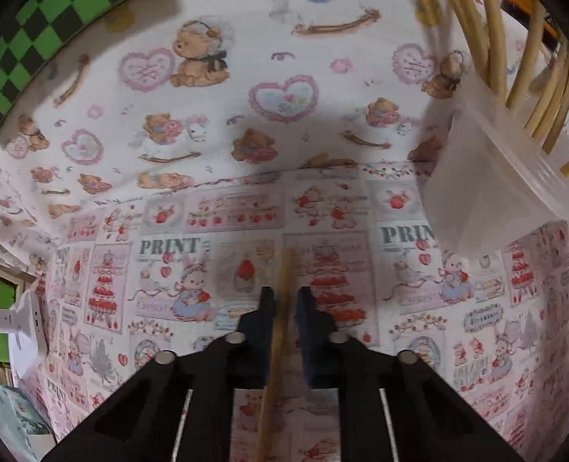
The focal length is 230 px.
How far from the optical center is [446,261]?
0.13 meters

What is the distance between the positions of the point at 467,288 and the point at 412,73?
0.14 meters

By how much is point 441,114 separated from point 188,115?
0.16m

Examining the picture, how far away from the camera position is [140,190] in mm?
162

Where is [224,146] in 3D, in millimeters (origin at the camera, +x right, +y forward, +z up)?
(-38, 136, 54)

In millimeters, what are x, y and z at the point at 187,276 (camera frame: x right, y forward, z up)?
(-65, 141, -30)

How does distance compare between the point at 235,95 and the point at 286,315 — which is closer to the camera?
the point at 235,95

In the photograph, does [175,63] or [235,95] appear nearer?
[175,63]

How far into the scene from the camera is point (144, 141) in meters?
0.12

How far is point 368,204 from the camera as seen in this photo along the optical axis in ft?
0.49

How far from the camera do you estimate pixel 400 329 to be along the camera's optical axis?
0.12 m

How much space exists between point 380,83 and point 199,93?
0.10 metres

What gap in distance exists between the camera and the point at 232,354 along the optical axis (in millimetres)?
68

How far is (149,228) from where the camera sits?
16.0 centimetres

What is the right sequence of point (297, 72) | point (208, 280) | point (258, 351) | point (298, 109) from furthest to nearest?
point (208, 280)
point (298, 109)
point (297, 72)
point (258, 351)

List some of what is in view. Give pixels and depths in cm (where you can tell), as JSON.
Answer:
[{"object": "translucent plastic cup", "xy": [482, 194]}, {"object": "single wooden chopstick", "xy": [286, 269], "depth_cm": 13.7}, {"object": "printed tablecloth", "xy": [172, 142], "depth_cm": 12.3}]

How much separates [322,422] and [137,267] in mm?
166

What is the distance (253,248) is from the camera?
14.5 centimetres
